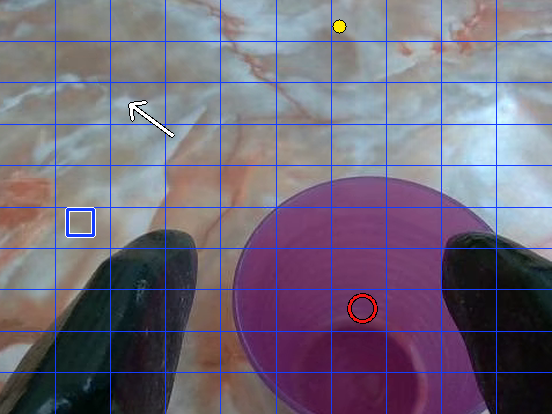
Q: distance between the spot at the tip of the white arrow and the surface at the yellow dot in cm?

16.2 cm

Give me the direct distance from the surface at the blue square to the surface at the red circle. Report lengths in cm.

15.9 cm

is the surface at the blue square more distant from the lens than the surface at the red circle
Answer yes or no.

yes

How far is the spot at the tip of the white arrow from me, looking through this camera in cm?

31.4 cm

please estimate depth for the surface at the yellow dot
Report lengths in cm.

34.7 cm

